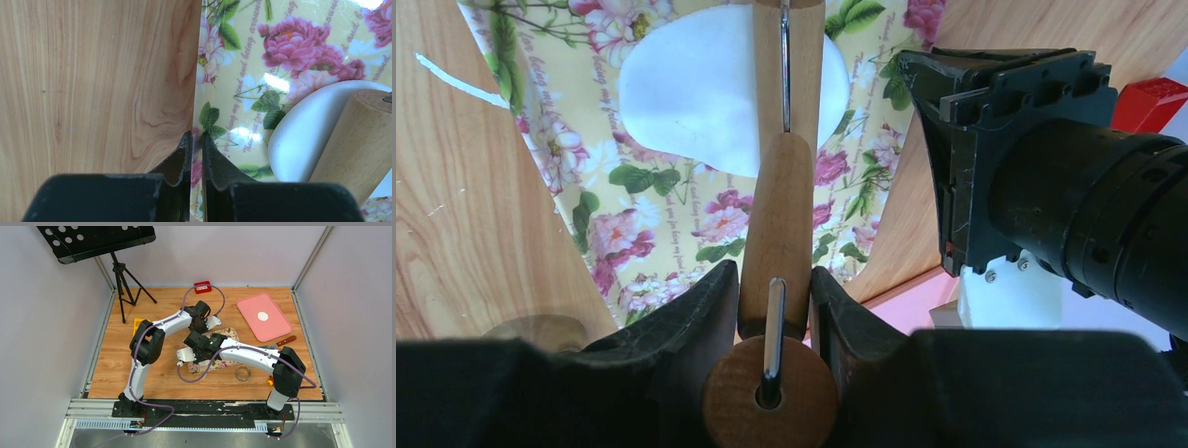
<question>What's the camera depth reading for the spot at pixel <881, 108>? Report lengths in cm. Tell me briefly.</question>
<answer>The spot at pixel <881, 108> sits about 26.5 cm away.</answer>
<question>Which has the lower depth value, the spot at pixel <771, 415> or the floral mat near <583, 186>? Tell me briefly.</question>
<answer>The spot at pixel <771, 415>, I think.</answer>
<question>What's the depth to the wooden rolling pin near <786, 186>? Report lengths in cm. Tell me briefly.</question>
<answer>16.0 cm or so.</answer>
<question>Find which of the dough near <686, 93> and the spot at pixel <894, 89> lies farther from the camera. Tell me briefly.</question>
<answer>The spot at pixel <894, 89> is further.</answer>
